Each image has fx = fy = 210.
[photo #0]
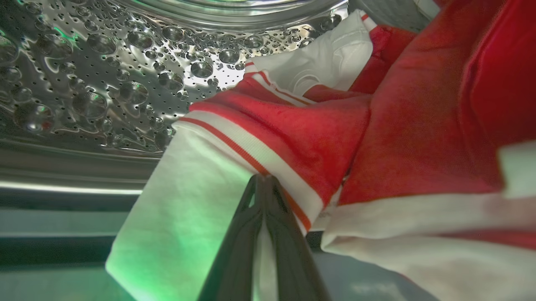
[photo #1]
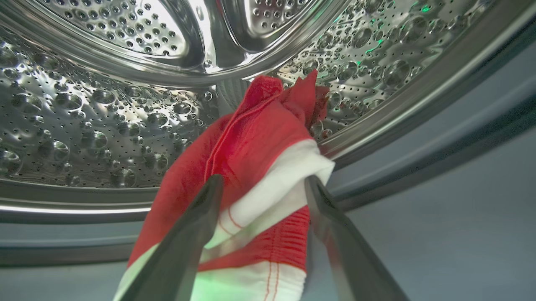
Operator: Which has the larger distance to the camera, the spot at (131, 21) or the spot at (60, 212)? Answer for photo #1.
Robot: The spot at (131, 21).
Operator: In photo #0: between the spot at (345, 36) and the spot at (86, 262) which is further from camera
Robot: The spot at (345, 36).
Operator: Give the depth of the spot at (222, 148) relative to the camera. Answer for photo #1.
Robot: About 117mm.
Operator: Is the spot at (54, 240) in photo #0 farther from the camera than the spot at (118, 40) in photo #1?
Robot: No.
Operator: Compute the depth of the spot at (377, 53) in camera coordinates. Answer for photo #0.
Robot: About 161mm.
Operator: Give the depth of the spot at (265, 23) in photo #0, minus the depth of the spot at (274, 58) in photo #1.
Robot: -59mm.
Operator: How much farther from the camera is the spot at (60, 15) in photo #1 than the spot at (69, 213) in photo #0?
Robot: 165mm.
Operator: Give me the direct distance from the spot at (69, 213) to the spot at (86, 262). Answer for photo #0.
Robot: About 21mm.
